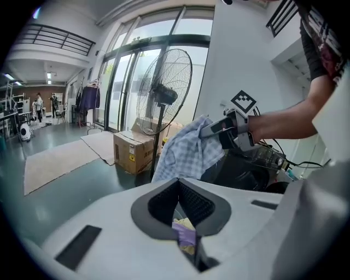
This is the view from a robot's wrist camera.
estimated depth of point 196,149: 23 cm
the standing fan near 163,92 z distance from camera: 66 cm
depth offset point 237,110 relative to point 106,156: -95 cm
